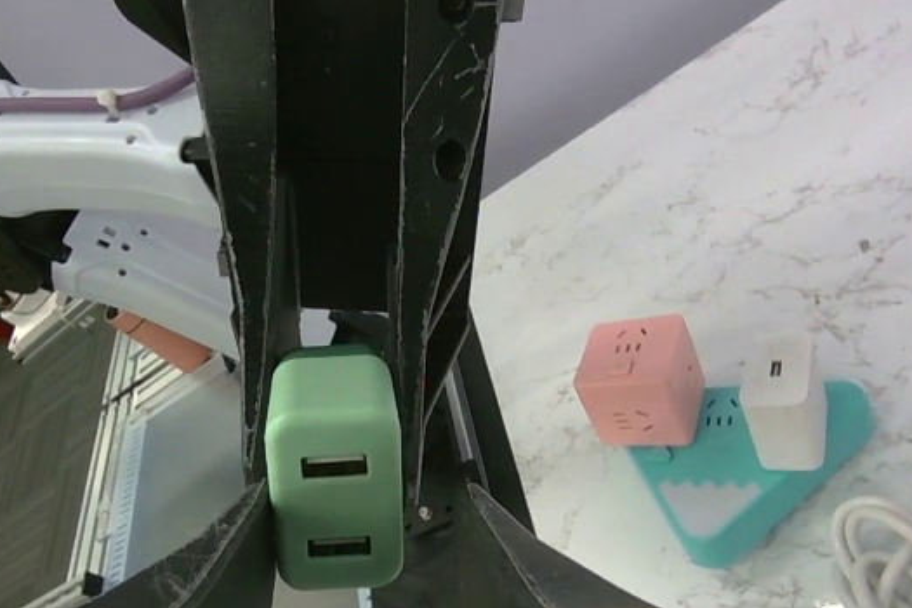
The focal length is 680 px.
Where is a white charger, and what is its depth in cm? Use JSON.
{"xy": [780, 402], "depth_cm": 34.3}
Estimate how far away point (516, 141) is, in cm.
75.7
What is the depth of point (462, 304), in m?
0.206
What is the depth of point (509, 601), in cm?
8.6
